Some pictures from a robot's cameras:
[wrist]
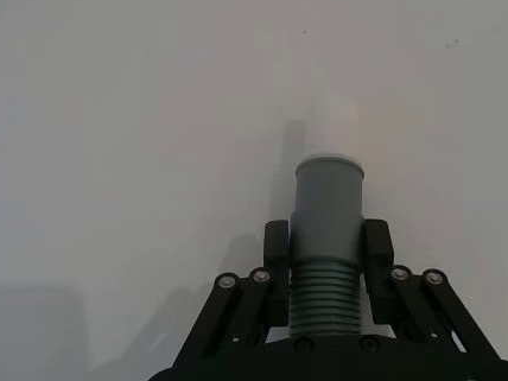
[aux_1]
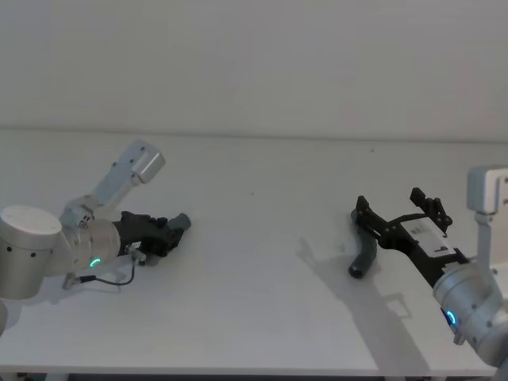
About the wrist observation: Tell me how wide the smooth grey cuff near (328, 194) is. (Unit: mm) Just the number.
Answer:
24
